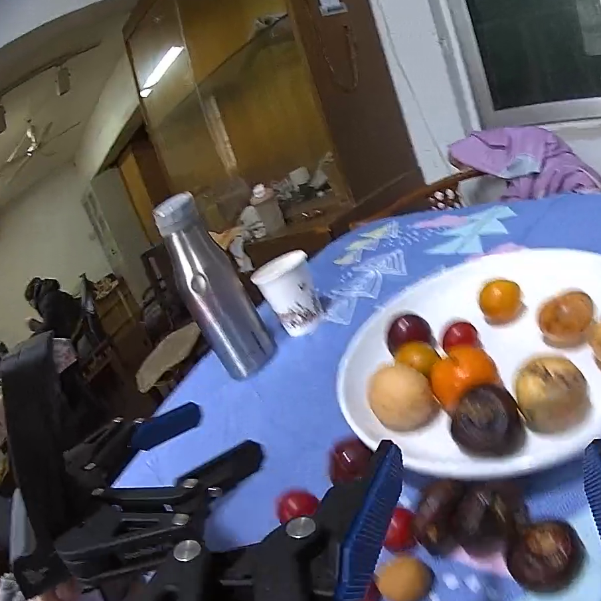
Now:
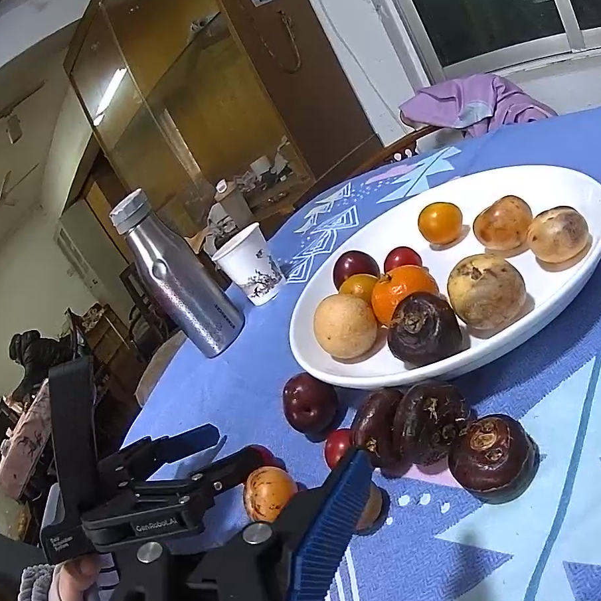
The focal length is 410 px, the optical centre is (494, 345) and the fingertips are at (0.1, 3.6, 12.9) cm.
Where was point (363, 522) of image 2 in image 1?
[407, 595]
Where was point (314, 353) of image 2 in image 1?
[366, 419]
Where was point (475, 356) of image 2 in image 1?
[541, 461]
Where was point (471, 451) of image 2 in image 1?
[529, 552]
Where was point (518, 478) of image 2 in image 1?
[567, 577]
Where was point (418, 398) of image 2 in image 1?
[485, 497]
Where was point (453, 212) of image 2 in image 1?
[515, 292]
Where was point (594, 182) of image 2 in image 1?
out of view
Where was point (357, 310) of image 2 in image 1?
[416, 385]
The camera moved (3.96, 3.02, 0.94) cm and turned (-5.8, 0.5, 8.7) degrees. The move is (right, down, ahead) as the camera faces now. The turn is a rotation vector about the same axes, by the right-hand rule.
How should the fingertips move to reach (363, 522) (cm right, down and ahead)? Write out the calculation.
Same point in image 1: (407, 595)
Lens distortion: too large to triangulate
Depth ≈ 18.4 cm
Right of the camera ≈ -6.6 cm
Down from the camera ≈ 8.9 cm
Offset = (right, down, depth) - fingertips = (-6.6, 8.9, 18.4) - (0.1, 3.6, 12.9) = (-6.7, 5.3, 5.5) cm
Would the fingertips close on that exact spot? no
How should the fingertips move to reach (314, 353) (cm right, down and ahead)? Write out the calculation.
Same point in image 1: (366, 419)
Lens distortion: too large to triangulate
Depth ≈ 26.6 cm
Right of the camera ≈ -12.6 cm
Down from the camera ≈ 0.6 cm
Offset = (right, down, depth) - fingertips = (-12.6, 0.6, 26.6) - (0.1, 3.6, 12.9) = (-12.7, -3.0, 13.7) cm
Would the fingertips close on that exact spot? no
